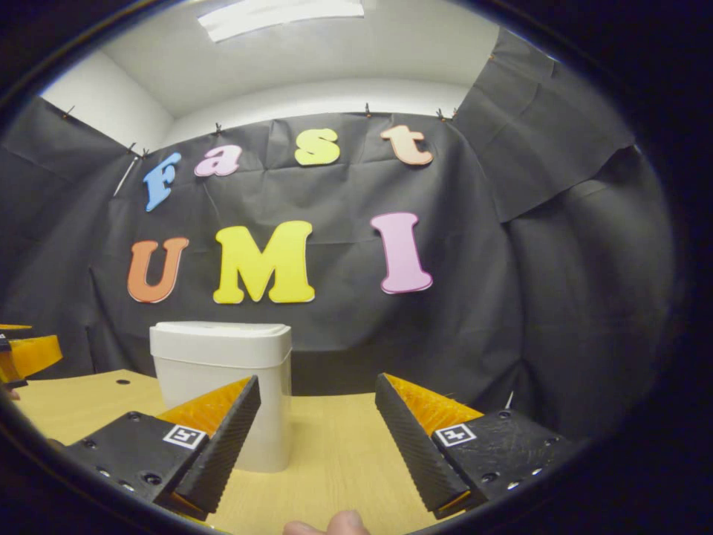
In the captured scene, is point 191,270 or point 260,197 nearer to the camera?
point 191,270

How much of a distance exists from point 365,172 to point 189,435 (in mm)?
960

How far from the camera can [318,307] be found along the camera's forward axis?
711 millimetres

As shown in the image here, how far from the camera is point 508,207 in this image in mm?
709

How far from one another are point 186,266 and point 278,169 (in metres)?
0.57

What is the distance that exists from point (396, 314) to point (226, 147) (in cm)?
111.7

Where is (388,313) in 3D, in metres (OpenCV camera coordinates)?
(0.100, 0.155, 0.702)

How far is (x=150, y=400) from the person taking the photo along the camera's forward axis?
0.37 meters

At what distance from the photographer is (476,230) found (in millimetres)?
766

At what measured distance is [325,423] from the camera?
1.448ft

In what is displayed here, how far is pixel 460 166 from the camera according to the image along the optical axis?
0.83m

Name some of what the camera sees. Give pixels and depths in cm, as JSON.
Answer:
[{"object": "bin", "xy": [221, 359], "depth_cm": 23.8}]

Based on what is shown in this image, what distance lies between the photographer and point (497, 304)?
0.71m

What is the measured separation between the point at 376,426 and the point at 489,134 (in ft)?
3.87

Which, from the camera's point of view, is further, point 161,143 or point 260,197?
point 161,143

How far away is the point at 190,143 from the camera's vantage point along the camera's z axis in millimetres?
877

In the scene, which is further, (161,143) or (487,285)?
(161,143)

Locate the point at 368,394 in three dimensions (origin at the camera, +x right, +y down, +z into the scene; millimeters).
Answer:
(51, 440, 636)
